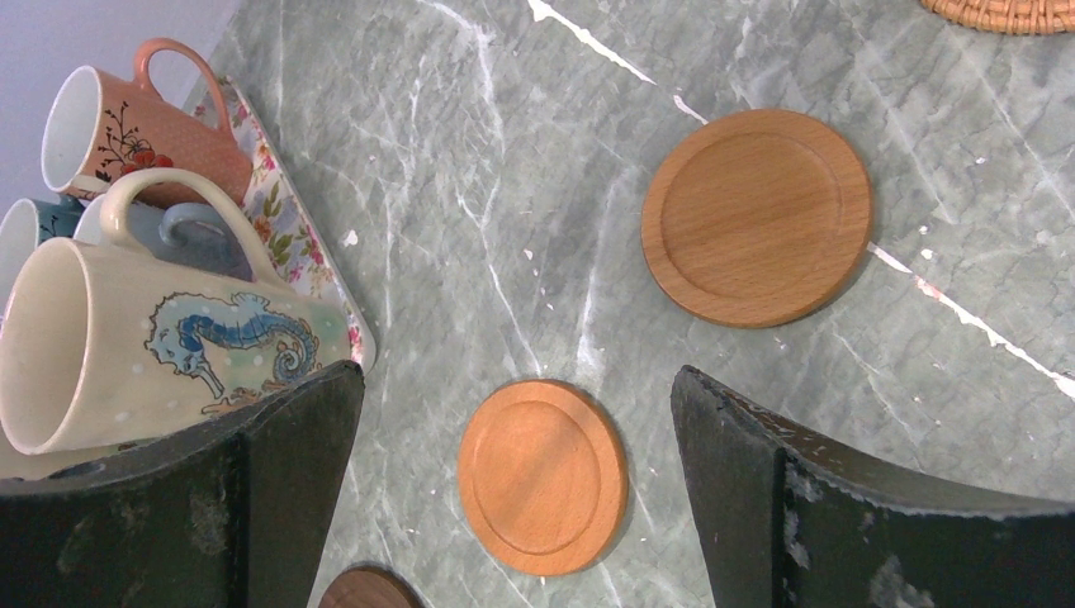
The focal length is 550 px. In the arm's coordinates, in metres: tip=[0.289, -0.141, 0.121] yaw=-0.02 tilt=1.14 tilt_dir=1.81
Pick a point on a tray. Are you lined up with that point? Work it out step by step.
Tray: pixel (274, 208)
Spot straight below the gripper: (646, 387)
Offset right in the picture ≈ -0.271 m
Offset up in the picture ≈ 0.131 m
Picture right, in the arm's axes = (cos(yaw), sin(yaw)) = (cos(-0.02), sin(-0.02)) = (1.000, -0.020)
Picture up, in the arm's axes = (-sin(yaw), cos(yaw)) = (0.020, 1.000)
Move = offset right × picture right + offset up × picture up = -0.271 × (1.000, -0.020) + 0.131 × (0.020, 1.000) = (-0.268, 0.136) m
Target = tip + move = (0.289, -0.141) + (-0.268, 0.136) = (0.021, -0.005) m
Distance to move = √((-0.268)² + 0.136²) = 0.301 m
Lined up (within 0.02 m)? 0.301 ≥ 0.02, so no
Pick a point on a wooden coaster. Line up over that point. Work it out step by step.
Wooden coaster: pixel (756, 209)
Spot straight below the gripper: (646, 387)
Offset right in the picture ≈ 0.052 m
Offset up in the picture ≈ 0.070 m
Picture right, in the arm's axes = (cos(yaw), sin(yaw)) = (cos(-0.02), sin(-0.02)) = (1.000, -0.020)
Picture up, in the arm's axes = (-sin(yaw), cos(yaw)) = (0.020, 1.000)
Move = offset right × picture right + offset up × picture up = 0.052 × (1.000, -0.020) + 0.070 × (0.020, 1.000) = (0.053, 0.069) m
Target = tip + move = (0.289, -0.141) + (0.053, 0.069) = (0.342, -0.072) m
Distance to move = √(0.053² + 0.069²) = 0.087 m
Already lined up (within 0.02 m)? 0.087 ≥ 0.02, so no
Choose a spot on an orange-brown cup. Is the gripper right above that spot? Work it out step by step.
Orange-brown cup: pixel (117, 132)
Spot straight below the gripper: (646, 387)
Offset right in the picture ≈ -0.288 m
Offset up in the picture ≈ 0.151 m
Picture right, in the arm's axes = (cos(yaw), sin(yaw)) = (cos(-0.02), sin(-0.02)) = (1.000, -0.020)
Picture up, in the arm's axes = (-sin(yaw), cos(yaw)) = (0.020, 1.000)
Move = offset right × picture right + offset up × picture up = -0.288 × (1.000, -0.020) + 0.151 × (0.020, 1.000) = (-0.285, 0.157) m
Target = tip + move = (0.289, -0.141) + (-0.285, 0.157) = (0.004, 0.016) m
Distance to move = √((-0.285)² + 0.157²) = 0.325 m
Lined up (within 0.02 m)? 0.325 ≥ 0.02, so no
